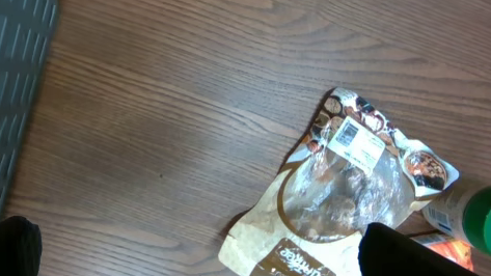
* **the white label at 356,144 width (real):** 5.0 cm
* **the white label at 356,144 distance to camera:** 34.6 cm
